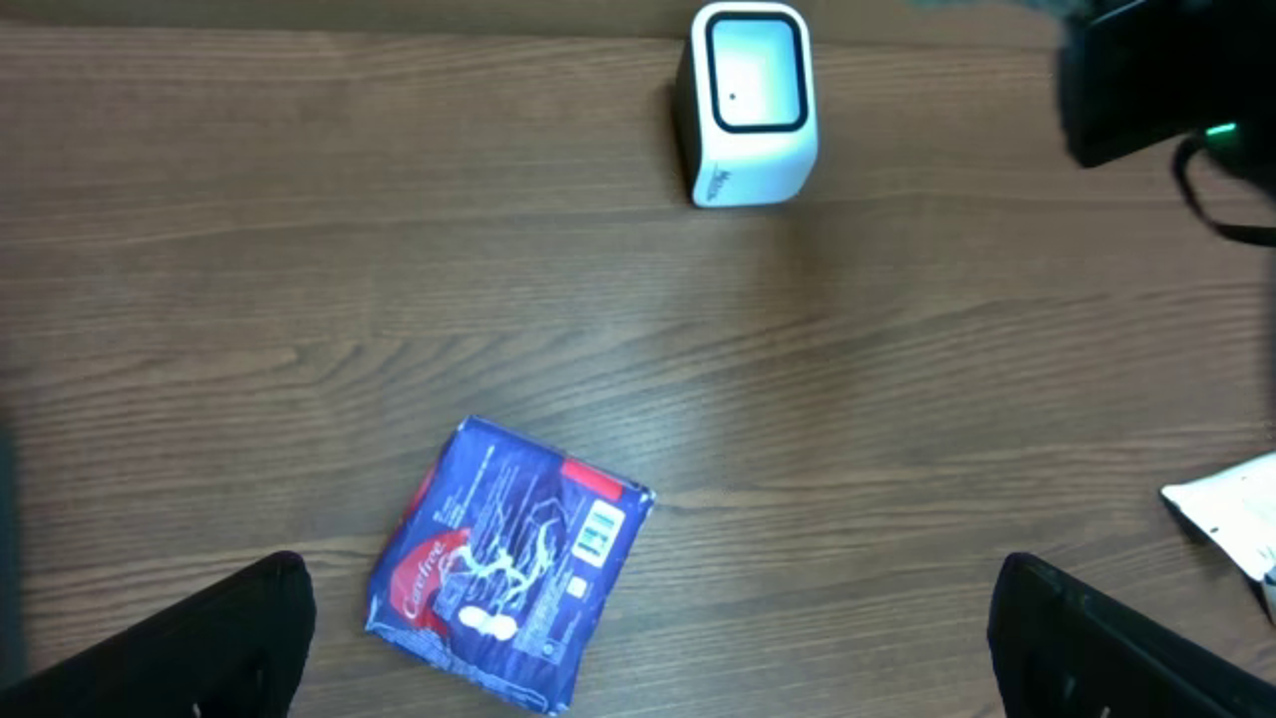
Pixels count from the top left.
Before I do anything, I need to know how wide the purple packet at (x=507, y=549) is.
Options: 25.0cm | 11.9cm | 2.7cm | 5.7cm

11.9cm

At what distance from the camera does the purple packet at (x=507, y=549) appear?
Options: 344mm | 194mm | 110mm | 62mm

344mm

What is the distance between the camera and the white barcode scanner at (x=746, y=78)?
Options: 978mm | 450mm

450mm

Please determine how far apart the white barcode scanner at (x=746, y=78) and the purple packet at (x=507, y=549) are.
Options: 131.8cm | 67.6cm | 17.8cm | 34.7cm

34.7cm

